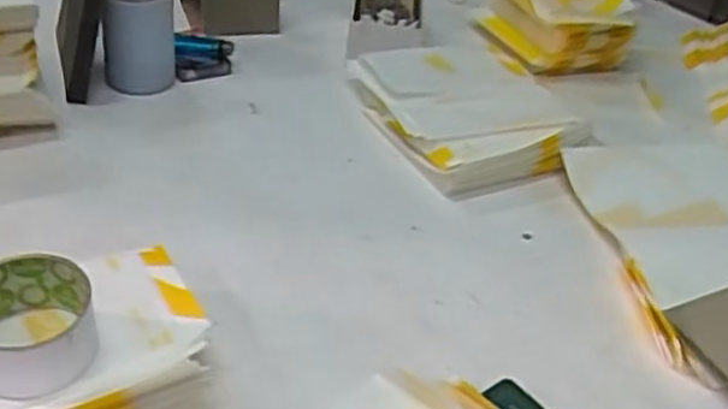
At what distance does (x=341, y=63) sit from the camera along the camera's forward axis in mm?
1009

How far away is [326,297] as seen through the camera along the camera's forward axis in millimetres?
665

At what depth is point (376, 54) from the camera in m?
0.96

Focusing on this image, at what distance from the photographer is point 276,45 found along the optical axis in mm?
1085

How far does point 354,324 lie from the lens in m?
0.64

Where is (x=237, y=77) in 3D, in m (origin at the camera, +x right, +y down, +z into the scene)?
(-0.152, -0.153, 0.969)

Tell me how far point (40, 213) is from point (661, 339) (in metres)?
0.53

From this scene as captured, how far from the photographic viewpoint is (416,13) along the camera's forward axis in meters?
1.04

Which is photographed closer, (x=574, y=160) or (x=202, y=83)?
(x=574, y=160)

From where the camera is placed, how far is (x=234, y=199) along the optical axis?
2.444 feet

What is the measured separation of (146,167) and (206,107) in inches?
5.68

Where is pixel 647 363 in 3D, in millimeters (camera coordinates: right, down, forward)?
(214, 120, 633)

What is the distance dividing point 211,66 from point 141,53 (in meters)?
0.09

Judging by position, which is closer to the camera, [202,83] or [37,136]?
[37,136]

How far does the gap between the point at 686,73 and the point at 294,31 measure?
52.2 cm

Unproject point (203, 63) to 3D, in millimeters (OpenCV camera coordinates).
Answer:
(-193, -171, 971)

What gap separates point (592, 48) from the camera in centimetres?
103.7

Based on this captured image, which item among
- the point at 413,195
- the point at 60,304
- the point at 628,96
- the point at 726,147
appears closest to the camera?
the point at 60,304

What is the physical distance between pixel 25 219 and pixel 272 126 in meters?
0.28

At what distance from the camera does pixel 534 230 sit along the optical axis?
2.492 feet

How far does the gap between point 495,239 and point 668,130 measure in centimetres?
36.1

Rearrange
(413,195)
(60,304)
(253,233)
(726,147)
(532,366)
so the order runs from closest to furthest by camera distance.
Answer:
(60,304)
(532,366)
(253,233)
(413,195)
(726,147)
